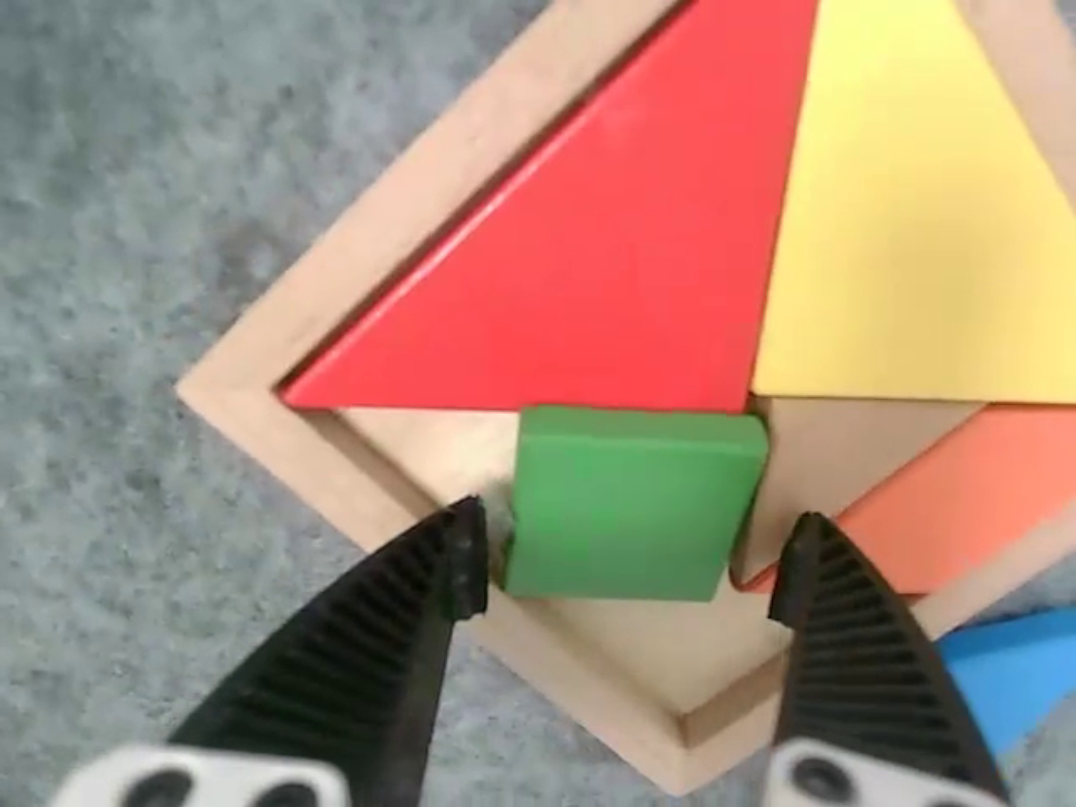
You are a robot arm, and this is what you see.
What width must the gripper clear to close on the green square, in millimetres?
38 millimetres

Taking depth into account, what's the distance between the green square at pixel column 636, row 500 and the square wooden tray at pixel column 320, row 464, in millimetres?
50 millimetres

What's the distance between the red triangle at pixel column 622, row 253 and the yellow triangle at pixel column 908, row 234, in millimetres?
41 millimetres

